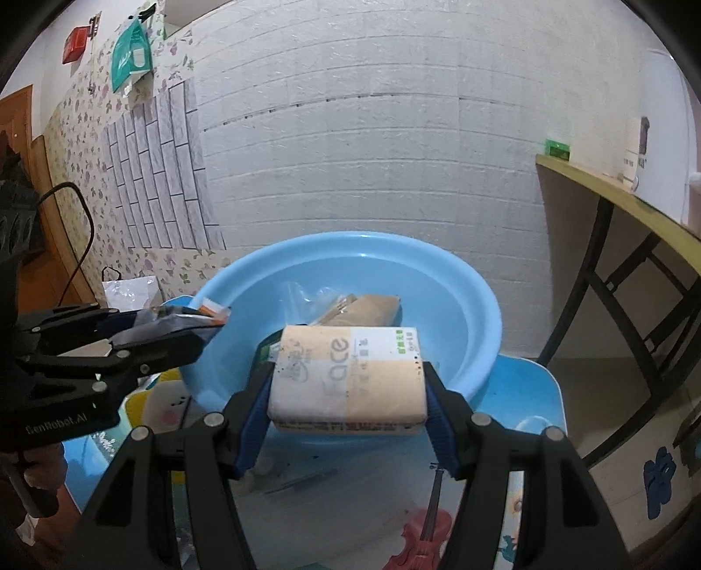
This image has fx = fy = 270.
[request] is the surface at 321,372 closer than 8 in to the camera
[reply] yep
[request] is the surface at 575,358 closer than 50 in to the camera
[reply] yep
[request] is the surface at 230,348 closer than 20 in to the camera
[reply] yep
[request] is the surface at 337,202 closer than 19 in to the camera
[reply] nope
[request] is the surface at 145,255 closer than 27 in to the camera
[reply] nope
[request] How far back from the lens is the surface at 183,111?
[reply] 54.6 cm
